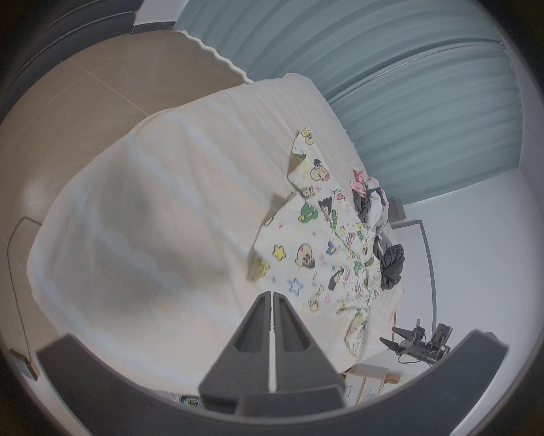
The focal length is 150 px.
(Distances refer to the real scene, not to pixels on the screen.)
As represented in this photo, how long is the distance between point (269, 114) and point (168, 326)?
0.392 metres

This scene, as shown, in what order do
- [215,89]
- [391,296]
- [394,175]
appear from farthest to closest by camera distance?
[394,175]
[391,296]
[215,89]

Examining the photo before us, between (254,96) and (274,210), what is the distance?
0.924 ft

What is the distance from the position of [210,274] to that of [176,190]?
0.292ft

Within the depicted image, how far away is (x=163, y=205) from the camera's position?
117 millimetres

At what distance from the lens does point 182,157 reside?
140 millimetres

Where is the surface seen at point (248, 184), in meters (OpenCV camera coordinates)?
(-0.033, -0.046, 0.197)

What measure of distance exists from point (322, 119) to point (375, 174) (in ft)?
4.280

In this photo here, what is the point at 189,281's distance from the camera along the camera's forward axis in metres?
0.116

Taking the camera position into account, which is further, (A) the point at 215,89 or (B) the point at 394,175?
(B) the point at 394,175

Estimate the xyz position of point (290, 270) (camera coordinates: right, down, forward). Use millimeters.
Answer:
(24, 69, 184)

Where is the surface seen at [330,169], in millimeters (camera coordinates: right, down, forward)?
(192, -159, 453)

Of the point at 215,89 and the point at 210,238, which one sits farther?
the point at 215,89

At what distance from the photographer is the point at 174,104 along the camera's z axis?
544mm

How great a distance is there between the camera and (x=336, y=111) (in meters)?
1.081

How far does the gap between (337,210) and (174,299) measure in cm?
38.4

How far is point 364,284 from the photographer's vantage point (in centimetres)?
42.4

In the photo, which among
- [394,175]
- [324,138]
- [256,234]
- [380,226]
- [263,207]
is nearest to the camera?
[256,234]

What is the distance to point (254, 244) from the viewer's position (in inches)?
6.67

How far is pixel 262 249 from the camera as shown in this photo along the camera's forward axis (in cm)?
17.2

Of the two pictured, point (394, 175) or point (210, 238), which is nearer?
point (210, 238)

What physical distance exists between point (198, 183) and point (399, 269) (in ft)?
3.220

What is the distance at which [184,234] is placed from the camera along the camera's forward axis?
4.92 inches
